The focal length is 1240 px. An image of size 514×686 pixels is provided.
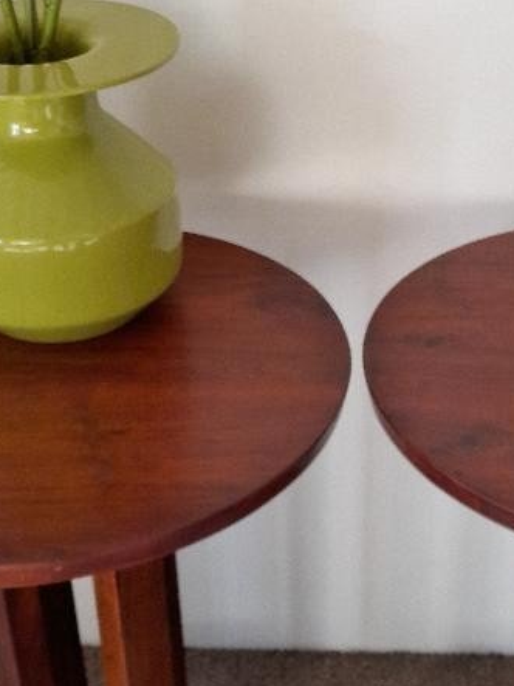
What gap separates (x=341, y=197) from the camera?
160 cm

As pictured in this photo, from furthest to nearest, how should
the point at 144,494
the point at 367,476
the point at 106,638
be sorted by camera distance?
the point at 367,476 → the point at 106,638 → the point at 144,494

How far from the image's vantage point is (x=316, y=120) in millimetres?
1541

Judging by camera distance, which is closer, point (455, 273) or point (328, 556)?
point (455, 273)

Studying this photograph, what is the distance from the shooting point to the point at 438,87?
150cm

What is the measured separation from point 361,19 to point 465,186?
0.26 meters

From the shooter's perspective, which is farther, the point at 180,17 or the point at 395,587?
the point at 395,587

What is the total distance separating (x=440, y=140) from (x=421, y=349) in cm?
40

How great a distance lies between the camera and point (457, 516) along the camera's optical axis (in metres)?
1.82

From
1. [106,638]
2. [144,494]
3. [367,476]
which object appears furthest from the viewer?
[367,476]

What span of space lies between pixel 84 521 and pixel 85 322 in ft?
0.79

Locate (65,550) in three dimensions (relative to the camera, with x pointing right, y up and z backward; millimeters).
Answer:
(-151, -164, -1018)

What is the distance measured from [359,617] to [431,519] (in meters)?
0.22

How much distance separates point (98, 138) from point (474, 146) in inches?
21.0

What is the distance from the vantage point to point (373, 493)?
1.82m

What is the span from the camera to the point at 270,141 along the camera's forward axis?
1564 mm

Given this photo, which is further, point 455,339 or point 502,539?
point 502,539

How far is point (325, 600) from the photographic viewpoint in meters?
1.94

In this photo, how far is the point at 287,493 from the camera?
183 centimetres

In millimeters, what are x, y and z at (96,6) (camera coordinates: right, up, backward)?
(-170, 358, -1315)

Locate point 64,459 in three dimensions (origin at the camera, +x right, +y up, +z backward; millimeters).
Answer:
(-169, -101, -1122)

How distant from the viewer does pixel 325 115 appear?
1.54 meters

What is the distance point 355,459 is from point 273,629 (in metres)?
0.36
